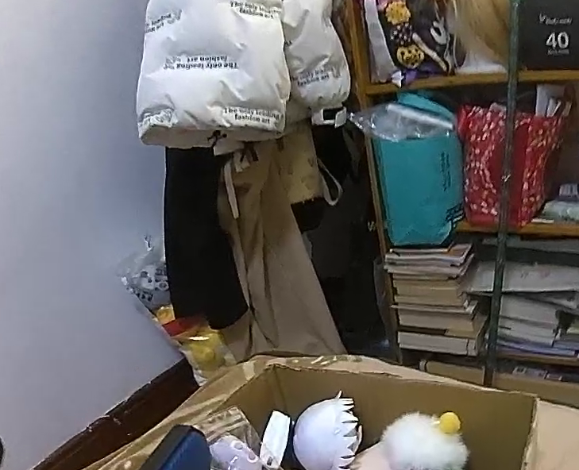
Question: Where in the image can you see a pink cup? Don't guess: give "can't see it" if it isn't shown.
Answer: can't see it

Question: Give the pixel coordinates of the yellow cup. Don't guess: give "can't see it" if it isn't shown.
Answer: can't see it

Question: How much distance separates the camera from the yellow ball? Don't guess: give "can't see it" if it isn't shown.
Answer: roughly 32 centimetres

